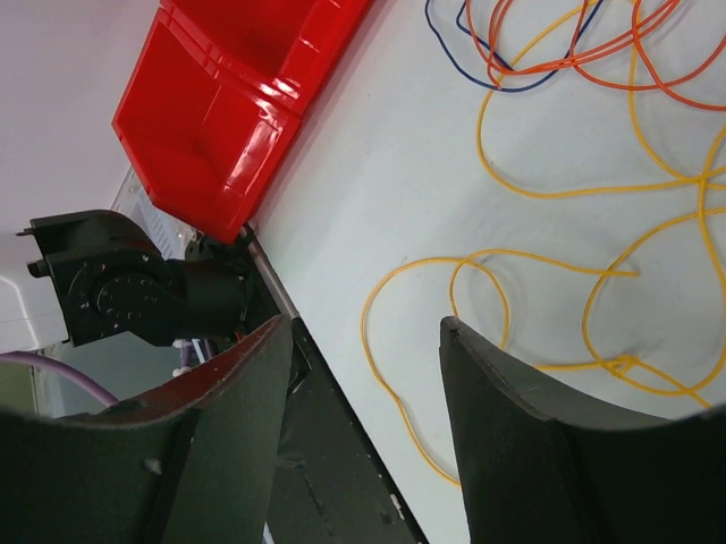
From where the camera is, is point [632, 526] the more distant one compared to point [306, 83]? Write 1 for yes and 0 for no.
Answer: 0
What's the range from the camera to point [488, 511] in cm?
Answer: 9.1 cm
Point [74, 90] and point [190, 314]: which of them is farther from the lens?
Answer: point [74, 90]
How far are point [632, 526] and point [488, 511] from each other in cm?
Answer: 4.9 cm
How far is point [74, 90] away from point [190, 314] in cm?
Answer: 34.4 cm
